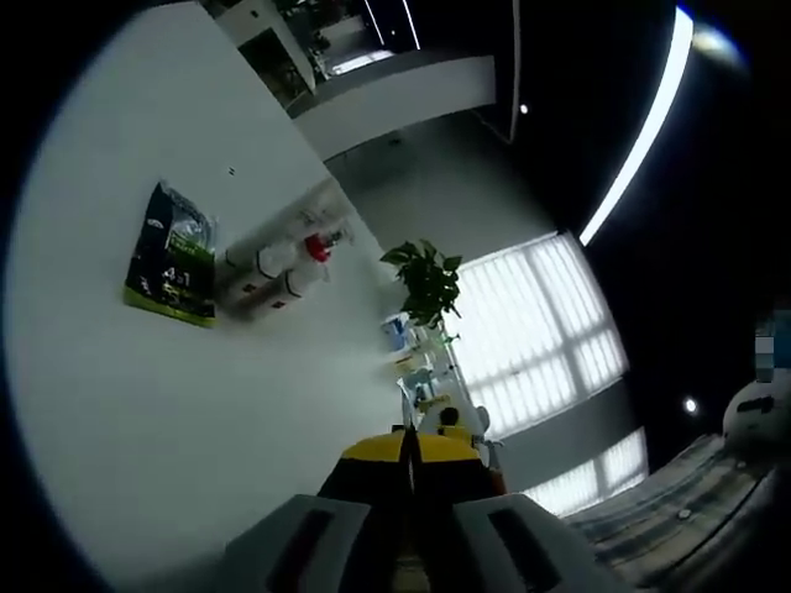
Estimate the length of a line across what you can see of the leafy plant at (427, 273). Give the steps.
True size ≈ 31.6 cm
Edge pixels: (416, 246), (443, 312)
Apparent size = √((443 - 416)² + (312 - 246)²) = 71 px
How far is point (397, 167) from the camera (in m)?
2.902
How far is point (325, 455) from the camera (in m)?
0.333
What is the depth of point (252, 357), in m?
0.278
